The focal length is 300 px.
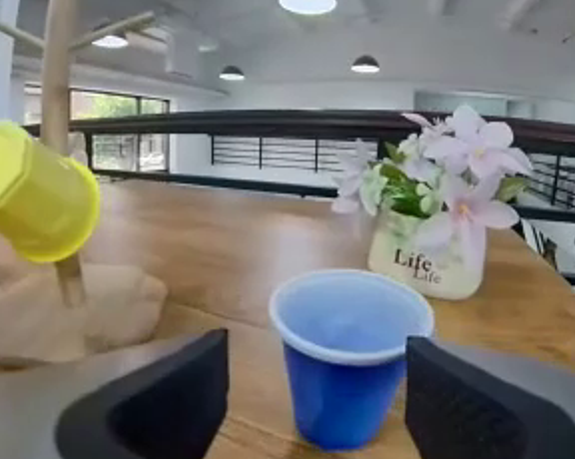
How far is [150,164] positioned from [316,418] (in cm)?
742.6

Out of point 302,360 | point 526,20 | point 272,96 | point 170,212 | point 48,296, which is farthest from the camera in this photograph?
point 272,96

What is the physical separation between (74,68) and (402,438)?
5.46 metres

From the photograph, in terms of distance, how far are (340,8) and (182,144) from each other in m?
4.74

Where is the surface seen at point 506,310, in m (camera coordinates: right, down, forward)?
(0.213, 0.086, 0.253)

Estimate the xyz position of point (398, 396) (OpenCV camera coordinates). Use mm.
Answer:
(68, 108, 174)

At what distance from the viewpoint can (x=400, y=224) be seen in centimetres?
28.2

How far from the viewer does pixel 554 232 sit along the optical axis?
3585 millimetres

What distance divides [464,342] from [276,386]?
0.15 metres

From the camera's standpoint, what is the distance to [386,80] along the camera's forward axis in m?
5.74

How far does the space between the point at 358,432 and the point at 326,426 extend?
0.62 inches

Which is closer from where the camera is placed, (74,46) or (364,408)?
(364,408)

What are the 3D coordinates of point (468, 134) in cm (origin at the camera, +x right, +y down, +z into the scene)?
(14.9, -7.6, 21.5)

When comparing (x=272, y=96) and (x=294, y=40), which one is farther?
(x=272, y=96)

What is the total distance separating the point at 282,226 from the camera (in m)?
0.51

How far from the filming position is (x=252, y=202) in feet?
2.18

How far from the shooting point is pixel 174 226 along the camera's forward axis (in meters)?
0.48

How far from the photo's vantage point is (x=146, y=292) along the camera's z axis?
270mm

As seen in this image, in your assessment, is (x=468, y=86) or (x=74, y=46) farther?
(x=468, y=86)

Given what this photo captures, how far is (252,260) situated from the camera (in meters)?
0.37

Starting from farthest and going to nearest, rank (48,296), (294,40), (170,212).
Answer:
1. (294,40)
2. (170,212)
3. (48,296)

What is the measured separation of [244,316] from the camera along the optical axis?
0.26m

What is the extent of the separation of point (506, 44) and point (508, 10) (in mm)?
855
